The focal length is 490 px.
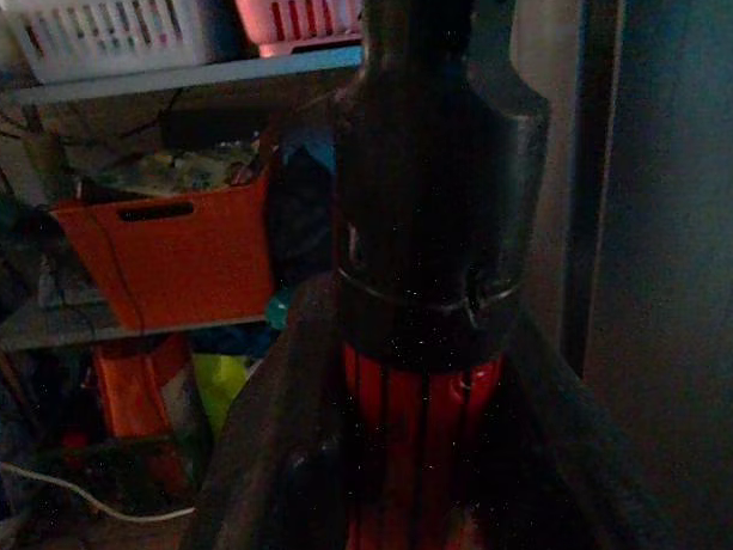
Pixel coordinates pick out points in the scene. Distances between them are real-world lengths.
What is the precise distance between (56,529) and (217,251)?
66.7 centimetres

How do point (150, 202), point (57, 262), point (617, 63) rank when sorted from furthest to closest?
point (57, 262)
point (150, 202)
point (617, 63)

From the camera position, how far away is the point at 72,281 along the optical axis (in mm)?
809

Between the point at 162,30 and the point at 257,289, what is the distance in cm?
34.2

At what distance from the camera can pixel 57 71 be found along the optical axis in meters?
0.579

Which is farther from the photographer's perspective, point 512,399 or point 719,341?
point 719,341

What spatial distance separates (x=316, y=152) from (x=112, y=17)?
1.534 feet

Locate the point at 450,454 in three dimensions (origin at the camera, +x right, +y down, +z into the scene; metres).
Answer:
(0.011, 0.024, 0.065)

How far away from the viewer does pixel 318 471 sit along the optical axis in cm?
5.4

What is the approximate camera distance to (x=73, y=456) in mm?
812

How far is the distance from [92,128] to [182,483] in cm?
66.7

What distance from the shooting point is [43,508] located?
2.894 feet

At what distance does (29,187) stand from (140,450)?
50.1 centimetres

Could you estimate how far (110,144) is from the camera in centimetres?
92.0

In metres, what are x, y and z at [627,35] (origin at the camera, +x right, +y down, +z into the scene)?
(0.203, -0.187, 0.375)

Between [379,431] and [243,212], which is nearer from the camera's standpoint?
[379,431]

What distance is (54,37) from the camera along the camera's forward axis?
56.0 cm

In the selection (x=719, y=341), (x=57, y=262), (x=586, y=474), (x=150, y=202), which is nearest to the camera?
(x=586, y=474)

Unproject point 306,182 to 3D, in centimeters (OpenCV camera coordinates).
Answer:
(-8.8, -13.5, 70.9)

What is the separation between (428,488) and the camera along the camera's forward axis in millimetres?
67

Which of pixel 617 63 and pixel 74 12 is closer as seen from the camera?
pixel 617 63

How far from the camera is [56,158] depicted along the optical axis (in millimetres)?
850
